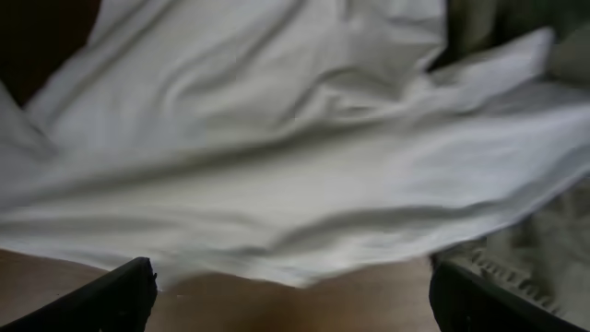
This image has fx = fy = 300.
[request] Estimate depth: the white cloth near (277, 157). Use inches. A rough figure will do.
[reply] That's 13 inches.
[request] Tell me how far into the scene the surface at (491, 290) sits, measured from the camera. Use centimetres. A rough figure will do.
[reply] The depth is 7 centimetres.
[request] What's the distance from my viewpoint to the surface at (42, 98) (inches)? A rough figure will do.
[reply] I'd say 13 inches.
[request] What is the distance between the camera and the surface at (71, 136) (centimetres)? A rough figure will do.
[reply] It's about 33 centimetres away.
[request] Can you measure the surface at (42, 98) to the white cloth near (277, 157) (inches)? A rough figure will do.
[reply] About 10 inches, straight-line.
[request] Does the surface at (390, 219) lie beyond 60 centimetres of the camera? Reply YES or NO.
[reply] NO
